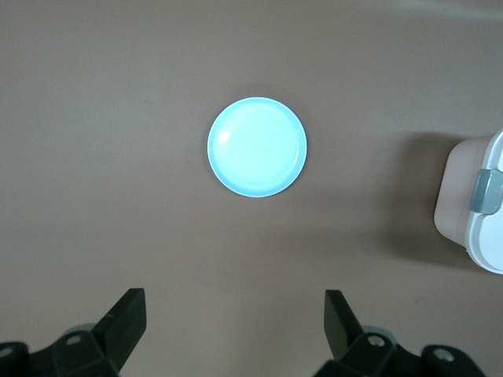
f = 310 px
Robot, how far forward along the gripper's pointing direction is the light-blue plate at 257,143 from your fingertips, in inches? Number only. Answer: 16.9
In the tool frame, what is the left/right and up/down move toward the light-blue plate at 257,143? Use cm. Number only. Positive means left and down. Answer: (-1.6, -11.8)
